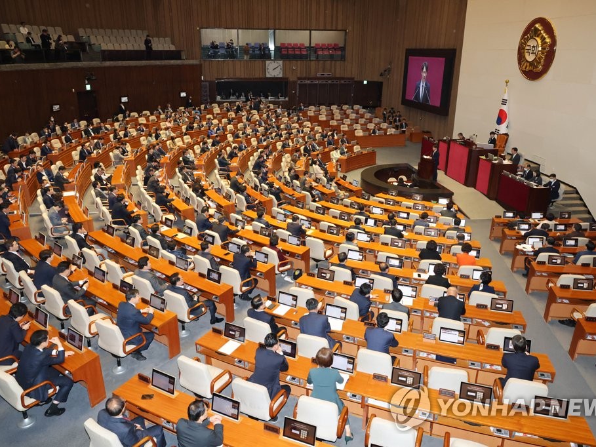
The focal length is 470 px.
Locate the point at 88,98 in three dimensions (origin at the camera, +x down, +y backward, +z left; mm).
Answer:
(-7112, -26729, 11908)

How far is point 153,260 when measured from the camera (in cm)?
1003

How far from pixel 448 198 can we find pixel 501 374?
40.6 feet

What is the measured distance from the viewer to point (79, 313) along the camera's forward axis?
24.9ft

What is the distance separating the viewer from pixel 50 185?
47.1 feet

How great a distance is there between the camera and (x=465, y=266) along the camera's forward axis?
9.76 meters

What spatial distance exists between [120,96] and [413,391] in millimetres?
27530

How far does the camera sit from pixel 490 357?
272 inches

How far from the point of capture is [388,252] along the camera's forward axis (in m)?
11.1

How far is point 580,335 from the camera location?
824cm

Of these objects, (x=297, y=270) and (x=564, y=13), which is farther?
(x=564, y=13)

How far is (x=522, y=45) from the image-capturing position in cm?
1942

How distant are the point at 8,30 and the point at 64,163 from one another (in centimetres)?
969

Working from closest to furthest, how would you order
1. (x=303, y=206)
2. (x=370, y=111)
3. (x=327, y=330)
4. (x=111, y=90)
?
(x=327, y=330) < (x=303, y=206) < (x=111, y=90) < (x=370, y=111)

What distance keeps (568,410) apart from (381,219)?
8.36 meters

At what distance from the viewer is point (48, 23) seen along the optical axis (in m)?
27.0

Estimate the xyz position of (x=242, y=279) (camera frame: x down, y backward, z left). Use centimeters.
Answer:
(117, -976, 116)

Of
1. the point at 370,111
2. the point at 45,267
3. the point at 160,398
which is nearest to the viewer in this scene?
the point at 160,398

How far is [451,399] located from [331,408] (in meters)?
1.63

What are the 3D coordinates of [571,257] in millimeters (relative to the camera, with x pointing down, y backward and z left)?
(834, -11345, -6623)

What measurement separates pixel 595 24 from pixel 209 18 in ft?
83.8

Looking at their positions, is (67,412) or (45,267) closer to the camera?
(67,412)

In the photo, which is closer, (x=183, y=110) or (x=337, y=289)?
(x=337, y=289)
